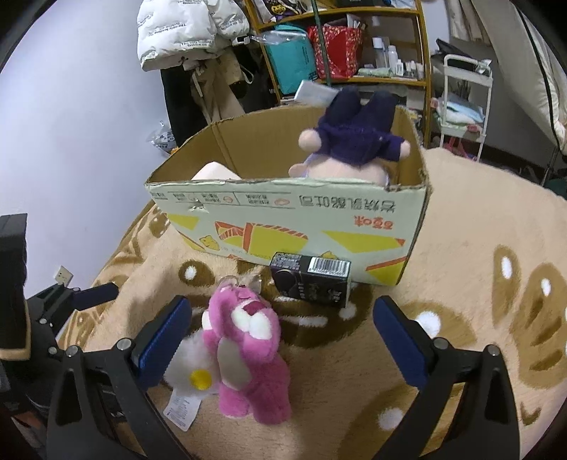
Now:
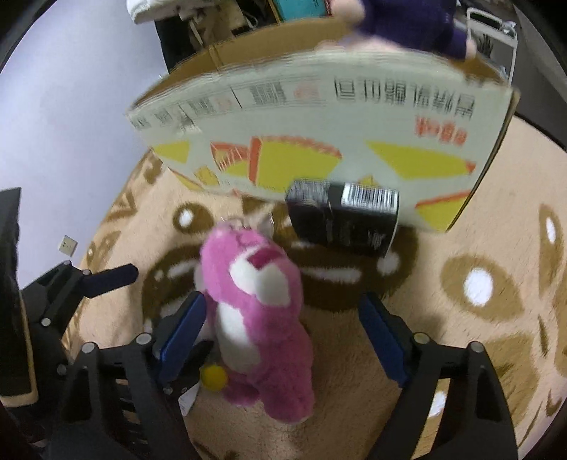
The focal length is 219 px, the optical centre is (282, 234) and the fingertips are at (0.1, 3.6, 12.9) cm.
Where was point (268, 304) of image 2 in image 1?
[256, 337]
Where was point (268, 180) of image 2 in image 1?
[257, 251]
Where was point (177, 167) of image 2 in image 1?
[186, 232]
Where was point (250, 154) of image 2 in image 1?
[244, 233]
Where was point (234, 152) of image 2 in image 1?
[233, 230]
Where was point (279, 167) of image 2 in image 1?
[265, 243]
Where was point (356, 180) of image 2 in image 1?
[319, 254]
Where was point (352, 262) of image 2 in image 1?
[320, 311]
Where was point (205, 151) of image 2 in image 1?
[210, 225]
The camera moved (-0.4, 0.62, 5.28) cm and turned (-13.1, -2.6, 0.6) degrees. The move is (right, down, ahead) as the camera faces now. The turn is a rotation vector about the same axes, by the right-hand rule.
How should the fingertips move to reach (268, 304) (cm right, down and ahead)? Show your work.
Match in image 1: (256, 337)
Lens distortion: too large to triangulate
Depth ≈ 9.0 cm
Right of the camera = (x - centre x) · depth / focal length = (268 - 282) · 9.0 / 219 = -0.6 cm
Down from the camera = (y - centre y) · depth / focal length = (304 - 234) · 9.0 / 219 = 2.9 cm
Offset = (right, down, depth) - fingertips = (-0.6, 2.9, 9.0) - (0.1, 3.6, 12.9) = (-0.7, -0.7, -3.9) cm
Would the fingertips close on that exact spot? maybe
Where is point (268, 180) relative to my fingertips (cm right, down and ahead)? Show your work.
Match in image 1: (257, 251)
Lens distortion: small
Corrected for the turn = (257, 251) rotated by (13.1, 2.6, -0.6) degrees = (267, 201)
Shift in y = 201 - 180 = 21 px
Pixels from centre = 201 - 234 = -33 px
Depth = (focal length · move down - pixels from centre · move ahead) / shift = (219 · 0.62 - (-33) · 5.28) / 21 = (135.78 - (-174.24)) / 21 = 310.02 / 21 = 14.8 cm
Right of the camera ≈ -0.9 cm
Down from the camera ≈ -3.8 cm
Offset = (right, down, depth) - fingertips = (-0.9, -3.8, 14.8) - (0.1, 3.6, 12.9) = (-1.0, -7.4, 1.9) cm
Would the fingertips close on that exact spot? no
